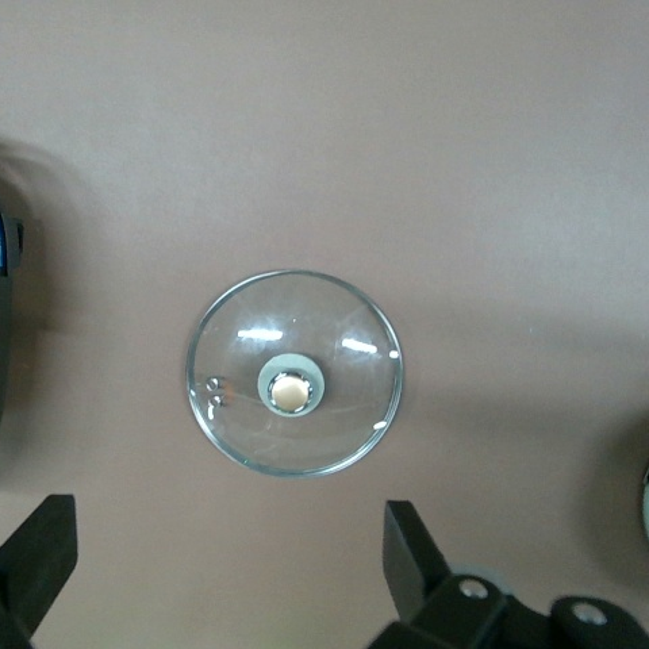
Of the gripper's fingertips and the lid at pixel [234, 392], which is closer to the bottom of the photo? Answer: the gripper's fingertips
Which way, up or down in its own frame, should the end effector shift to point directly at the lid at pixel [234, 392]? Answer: down
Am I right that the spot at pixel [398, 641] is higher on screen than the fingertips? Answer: no
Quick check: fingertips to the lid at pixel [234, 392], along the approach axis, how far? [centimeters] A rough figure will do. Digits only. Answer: 43
